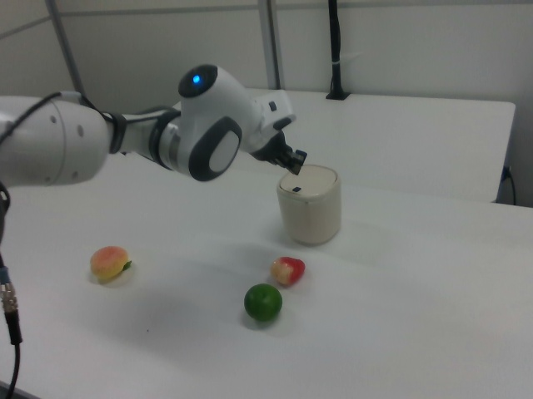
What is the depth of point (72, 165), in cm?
60.5
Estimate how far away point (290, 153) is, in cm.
95.6
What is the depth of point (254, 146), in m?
0.88
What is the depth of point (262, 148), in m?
0.91
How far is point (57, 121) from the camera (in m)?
0.59
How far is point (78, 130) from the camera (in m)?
0.60
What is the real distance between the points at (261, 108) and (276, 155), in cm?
10.7
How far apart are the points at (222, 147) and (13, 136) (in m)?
0.32
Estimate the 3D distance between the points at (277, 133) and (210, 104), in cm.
18.5
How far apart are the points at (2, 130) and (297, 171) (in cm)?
60.7
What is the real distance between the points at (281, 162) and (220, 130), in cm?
22.1
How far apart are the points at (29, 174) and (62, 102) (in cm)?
9.9
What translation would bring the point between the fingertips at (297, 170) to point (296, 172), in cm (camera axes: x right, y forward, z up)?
-0.3, -1.3, -0.4
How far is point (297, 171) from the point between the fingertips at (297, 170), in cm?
2.1
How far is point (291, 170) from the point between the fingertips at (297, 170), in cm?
2.8
